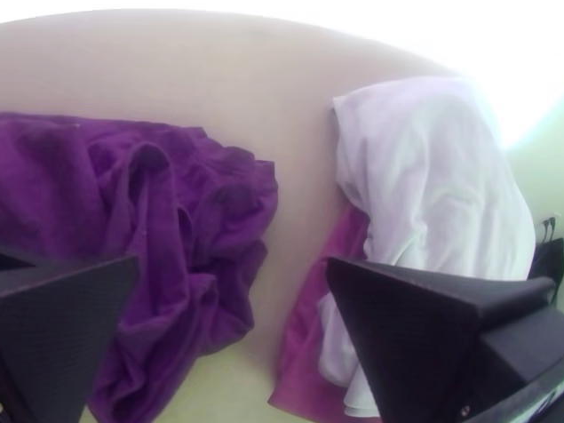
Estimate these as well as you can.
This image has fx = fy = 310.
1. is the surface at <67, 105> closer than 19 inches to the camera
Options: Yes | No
Yes
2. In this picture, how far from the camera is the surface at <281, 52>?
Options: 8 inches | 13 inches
13 inches
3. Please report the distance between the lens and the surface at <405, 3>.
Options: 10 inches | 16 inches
16 inches
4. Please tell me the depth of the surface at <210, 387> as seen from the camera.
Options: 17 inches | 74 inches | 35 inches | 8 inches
8 inches
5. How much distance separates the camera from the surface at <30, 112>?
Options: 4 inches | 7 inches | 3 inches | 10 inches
10 inches
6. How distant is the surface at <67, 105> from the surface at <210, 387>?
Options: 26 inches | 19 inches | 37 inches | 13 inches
13 inches
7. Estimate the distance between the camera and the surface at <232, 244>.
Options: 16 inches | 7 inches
7 inches
